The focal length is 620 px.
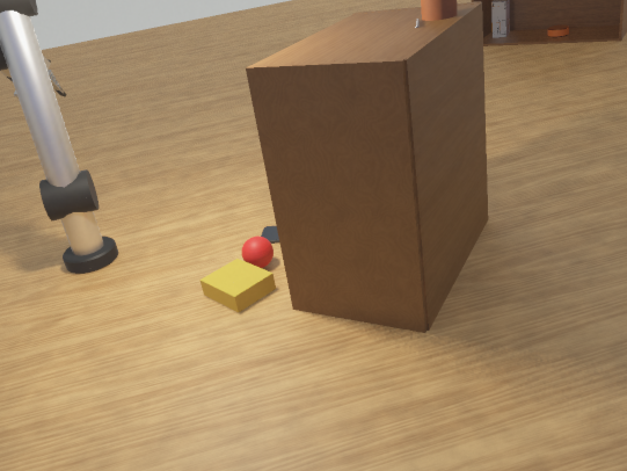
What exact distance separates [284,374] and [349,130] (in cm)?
39.4

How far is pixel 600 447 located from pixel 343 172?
1.645 feet

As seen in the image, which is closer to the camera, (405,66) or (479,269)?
(405,66)

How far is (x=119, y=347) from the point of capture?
112.0 centimetres

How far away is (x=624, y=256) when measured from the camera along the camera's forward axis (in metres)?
1.139

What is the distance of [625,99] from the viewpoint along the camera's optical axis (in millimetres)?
1874

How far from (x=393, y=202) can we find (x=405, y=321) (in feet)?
0.721

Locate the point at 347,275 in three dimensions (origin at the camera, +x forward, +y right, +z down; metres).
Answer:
(1.047, 0.056, 0.067)

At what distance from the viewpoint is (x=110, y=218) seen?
1658 mm

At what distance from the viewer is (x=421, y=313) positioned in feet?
3.324

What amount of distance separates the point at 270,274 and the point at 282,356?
0.213 meters

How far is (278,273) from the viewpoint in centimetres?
127.0

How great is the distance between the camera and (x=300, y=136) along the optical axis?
0.955 meters

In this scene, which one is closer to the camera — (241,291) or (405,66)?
(405,66)

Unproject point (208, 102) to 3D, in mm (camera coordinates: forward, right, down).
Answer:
(2622, -448, -564)

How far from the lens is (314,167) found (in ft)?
3.187

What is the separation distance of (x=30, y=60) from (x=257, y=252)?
1.967ft

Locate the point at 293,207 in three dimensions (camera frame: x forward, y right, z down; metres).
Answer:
(1.029, -0.033, -0.047)

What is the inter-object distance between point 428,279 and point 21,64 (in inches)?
35.56

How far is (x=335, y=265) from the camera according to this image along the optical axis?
1.047 metres
